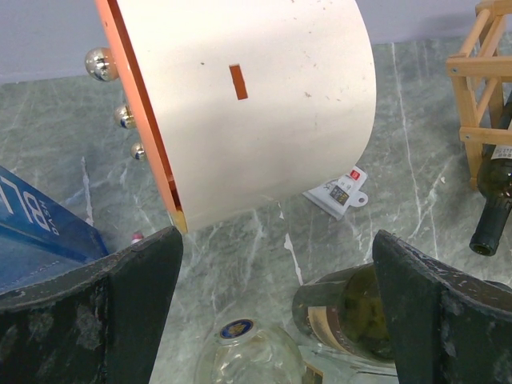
Operator: What is the remaining forward travel for the fingers to reach the blue box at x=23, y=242? Reply in plain English.
Robot: Approximately 1.1 in.
Operator: What's the horizontal offset of the blue box from the tool tip in this view? Reply in plain English.
Robot: 6.2 in left to line up with the blue box.
